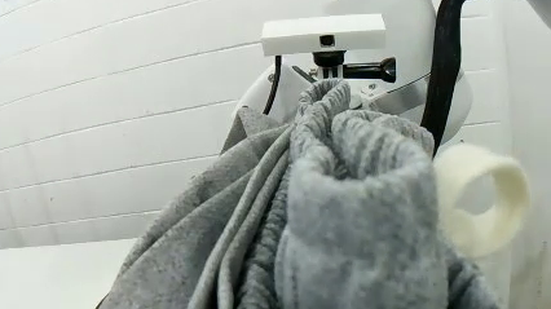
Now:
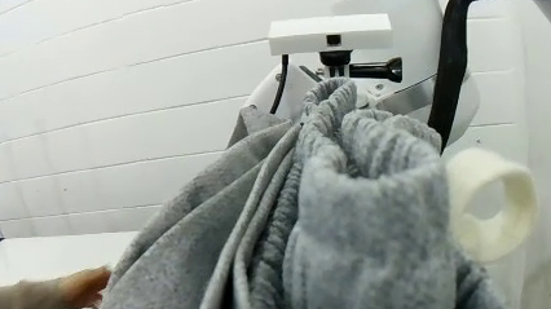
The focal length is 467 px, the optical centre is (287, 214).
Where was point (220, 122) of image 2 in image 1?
[208, 127]
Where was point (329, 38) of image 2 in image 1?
moved
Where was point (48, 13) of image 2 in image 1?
[30, 23]
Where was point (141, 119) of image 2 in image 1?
[124, 127]
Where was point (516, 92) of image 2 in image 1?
[499, 91]
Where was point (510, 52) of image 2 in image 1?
[491, 51]
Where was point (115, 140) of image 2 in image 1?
[99, 148]
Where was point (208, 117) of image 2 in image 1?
[191, 123]
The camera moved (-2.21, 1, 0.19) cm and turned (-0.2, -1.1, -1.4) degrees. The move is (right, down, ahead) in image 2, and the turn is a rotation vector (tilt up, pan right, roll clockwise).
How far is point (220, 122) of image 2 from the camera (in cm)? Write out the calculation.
Same point in image 1: (208, 127)
Lens distortion: small
Corrected for the turn = (208, 127) rotated by (0.2, 1.1, 1.4) degrees = (219, 124)
Disparity in y = 124 - 122 = 2 px, too small to triangulate
Depth by eye ≈ 164.9 cm
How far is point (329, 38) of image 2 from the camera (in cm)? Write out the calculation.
Same point in image 1: it moved, so can't triangulate
Depth by eye ≈ 28.7 cm
